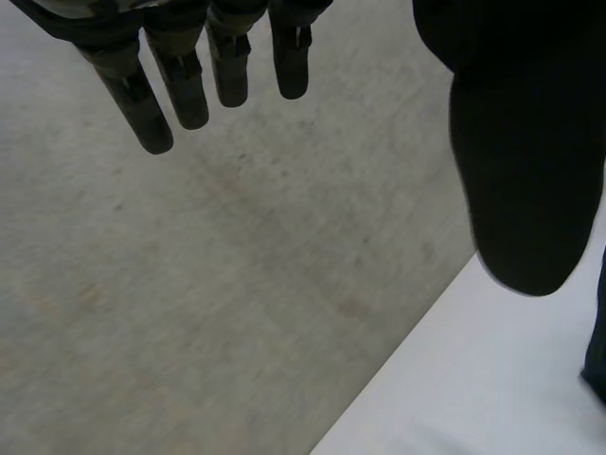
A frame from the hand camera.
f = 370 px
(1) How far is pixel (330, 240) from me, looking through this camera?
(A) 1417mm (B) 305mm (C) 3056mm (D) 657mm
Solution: (D) 657mm
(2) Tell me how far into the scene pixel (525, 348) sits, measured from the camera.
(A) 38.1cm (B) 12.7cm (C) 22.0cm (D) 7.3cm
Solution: (A) 38.1cm
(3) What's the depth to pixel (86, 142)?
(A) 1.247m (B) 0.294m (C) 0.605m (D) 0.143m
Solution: (C) 0.605m
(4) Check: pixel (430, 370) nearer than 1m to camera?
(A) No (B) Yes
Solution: (B) Yes
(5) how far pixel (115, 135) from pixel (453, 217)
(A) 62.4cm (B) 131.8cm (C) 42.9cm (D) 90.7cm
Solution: (A) 62.4cm
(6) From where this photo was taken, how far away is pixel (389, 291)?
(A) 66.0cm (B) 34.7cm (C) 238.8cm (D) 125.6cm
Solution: (A) 66.0cm
